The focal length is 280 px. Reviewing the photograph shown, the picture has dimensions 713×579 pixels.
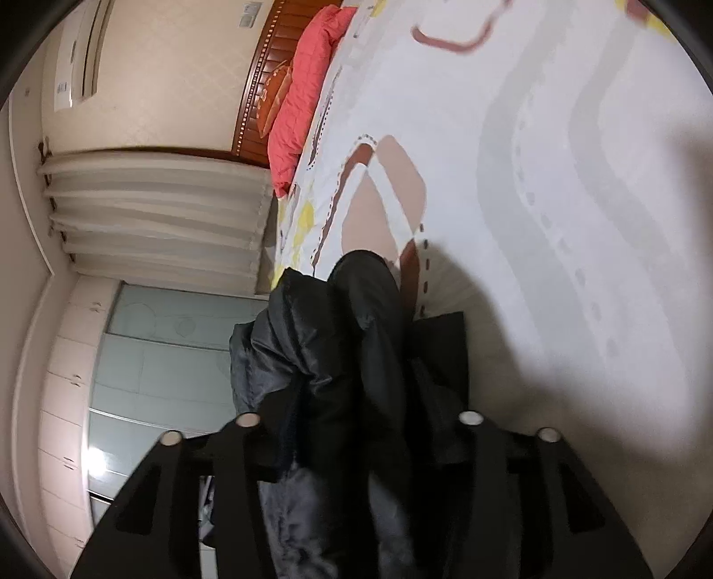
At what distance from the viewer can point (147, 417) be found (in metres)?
1.411

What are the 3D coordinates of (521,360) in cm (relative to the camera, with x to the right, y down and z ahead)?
(5.9, 2.2, 8.6)

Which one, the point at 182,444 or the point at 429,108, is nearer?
the point at 182,444

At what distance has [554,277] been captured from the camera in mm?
76

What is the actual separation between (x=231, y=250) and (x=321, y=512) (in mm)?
2023

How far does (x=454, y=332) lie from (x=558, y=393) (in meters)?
0.053

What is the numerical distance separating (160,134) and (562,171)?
1.865m

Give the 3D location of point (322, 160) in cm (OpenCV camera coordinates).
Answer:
(-7.2, -26.4, 46.2)

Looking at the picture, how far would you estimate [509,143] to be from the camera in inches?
3.66

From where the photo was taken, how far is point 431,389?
0.088 m

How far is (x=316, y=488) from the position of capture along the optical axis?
73mm

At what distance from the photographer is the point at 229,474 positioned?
50 mm

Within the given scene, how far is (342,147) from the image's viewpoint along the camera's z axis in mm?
339

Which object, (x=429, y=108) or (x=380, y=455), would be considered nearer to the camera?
(x=380, y=455)

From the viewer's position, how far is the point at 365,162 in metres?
0.252

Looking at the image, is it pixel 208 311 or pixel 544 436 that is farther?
pixel 208 311

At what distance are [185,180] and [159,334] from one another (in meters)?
1.276

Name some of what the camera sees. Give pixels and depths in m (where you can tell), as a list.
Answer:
- glass-fronted wardrobe (147, 356)
- jacket (356, 348): 0.104 m
- red quilt (308, 89): 0.713 m
